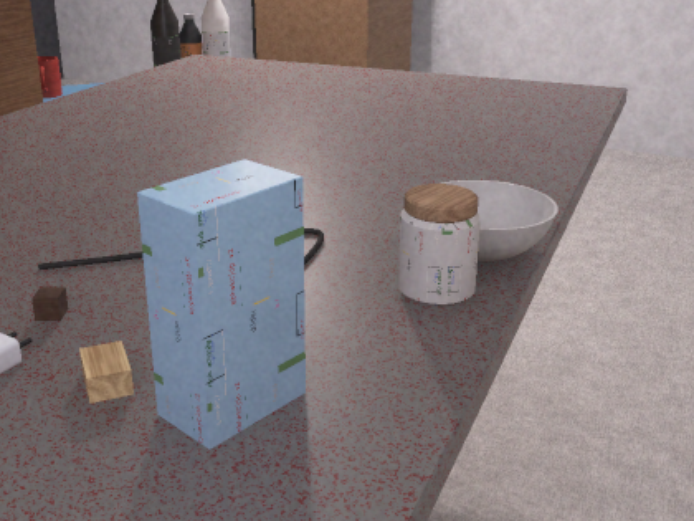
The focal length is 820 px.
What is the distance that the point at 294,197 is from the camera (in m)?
0.549

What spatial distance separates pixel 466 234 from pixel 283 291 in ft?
0.711

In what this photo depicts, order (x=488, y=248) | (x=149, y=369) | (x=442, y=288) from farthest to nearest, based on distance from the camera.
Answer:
(x=488, y=248) → (x=442, y=288) → (x=149, y=369)

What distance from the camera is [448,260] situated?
0.724 metres

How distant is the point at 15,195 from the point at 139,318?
38.8cm

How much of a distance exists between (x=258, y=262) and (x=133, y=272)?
0.309 meters

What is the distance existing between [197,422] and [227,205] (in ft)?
0.508

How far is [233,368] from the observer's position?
0.551 m

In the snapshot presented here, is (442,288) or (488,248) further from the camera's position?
(488,248)

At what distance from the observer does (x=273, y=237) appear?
0.544 m

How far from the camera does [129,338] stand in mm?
690

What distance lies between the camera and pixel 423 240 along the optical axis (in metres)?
0.720

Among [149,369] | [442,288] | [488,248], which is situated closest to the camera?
[149,369]

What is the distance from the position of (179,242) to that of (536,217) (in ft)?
1.563

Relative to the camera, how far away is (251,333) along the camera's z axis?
55.5cm

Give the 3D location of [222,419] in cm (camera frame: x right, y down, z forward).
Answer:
(-8.4, 10.7, 55.6)

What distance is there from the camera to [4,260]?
829 millimetres

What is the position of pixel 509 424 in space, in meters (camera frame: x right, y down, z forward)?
(0.345, 0.347, 1.796)

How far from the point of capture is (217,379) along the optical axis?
0.541m

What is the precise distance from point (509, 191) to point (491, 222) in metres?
0.039

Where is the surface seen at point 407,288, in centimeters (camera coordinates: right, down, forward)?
(5.4, 2.5, 75.1)

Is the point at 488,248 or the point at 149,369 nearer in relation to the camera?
the point at 149,369
